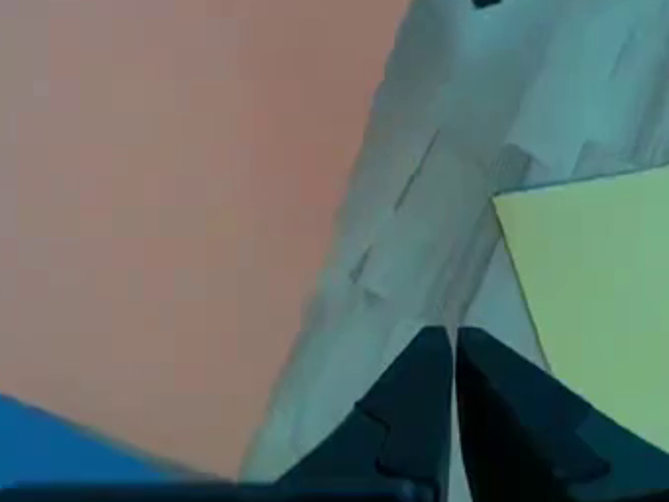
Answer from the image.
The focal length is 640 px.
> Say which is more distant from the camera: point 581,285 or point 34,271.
Point 581,285.
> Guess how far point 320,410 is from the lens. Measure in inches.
11.4 in.
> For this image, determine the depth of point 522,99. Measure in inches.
14.5 in.
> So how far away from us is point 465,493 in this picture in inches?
11.3 in.
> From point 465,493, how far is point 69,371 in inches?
7.2 in.
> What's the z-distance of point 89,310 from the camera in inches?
11.3 in.
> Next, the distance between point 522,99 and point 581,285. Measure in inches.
4.6 in.
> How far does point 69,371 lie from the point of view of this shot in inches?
10.9 in.
